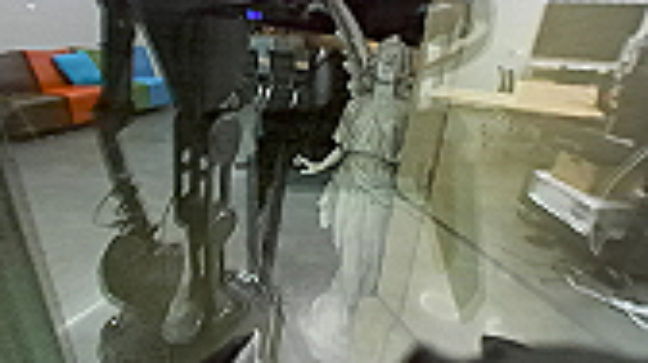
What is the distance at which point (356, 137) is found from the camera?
1.23 metres
